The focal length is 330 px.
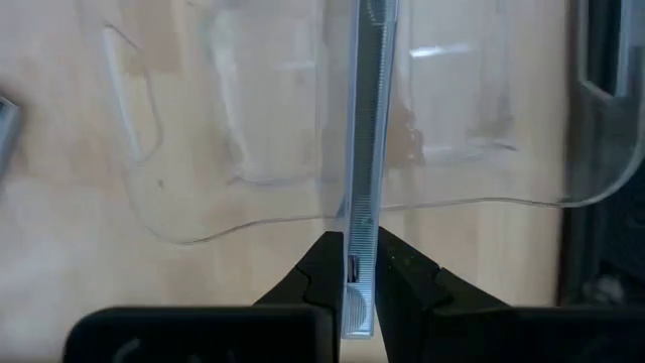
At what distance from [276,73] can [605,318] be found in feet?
0.828

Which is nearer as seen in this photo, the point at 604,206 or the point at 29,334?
the point at 604,206

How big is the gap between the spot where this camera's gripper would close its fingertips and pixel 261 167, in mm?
179

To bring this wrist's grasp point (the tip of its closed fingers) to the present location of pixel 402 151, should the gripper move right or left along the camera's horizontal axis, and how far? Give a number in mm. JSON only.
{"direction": "right", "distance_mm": 51}

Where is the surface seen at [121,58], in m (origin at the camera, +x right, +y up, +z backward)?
(-0.167, 0.101, -0.265)

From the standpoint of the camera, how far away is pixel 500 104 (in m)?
0.247

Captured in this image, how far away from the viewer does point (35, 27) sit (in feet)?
0.870

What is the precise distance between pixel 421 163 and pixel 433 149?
0.047 ft

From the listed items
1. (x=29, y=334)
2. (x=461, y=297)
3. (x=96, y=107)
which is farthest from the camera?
(x=29, y=334)

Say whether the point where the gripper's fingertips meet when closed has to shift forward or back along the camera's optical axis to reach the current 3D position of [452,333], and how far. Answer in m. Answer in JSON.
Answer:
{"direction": "back", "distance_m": 0.058}

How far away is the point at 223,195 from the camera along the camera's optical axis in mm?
281

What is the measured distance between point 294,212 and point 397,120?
4.44 inches

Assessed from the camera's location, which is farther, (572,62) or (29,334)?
(29,334)

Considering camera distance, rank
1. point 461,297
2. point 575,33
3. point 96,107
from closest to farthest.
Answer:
point 461,297 → point 575,33 → point 96,107

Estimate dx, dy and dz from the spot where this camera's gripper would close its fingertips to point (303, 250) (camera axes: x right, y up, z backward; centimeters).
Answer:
(-3.0, -4.0, -17.7)

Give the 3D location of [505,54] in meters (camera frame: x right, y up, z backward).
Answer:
(0.132, 0.094, -0.240)

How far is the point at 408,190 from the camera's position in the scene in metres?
0.266

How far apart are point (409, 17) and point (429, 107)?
67mm

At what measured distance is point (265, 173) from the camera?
27.4cm

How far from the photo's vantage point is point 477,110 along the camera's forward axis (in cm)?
24.9

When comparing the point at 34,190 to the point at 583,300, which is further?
the point at 34,190

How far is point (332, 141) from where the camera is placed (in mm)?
263

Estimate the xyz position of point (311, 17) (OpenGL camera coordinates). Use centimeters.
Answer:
(-1.0, 12.5, -24.6)

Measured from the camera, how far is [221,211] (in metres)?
0.285

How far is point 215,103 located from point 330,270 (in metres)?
0.228

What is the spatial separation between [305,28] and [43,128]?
24.3cm

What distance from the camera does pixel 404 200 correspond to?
0.268 metres
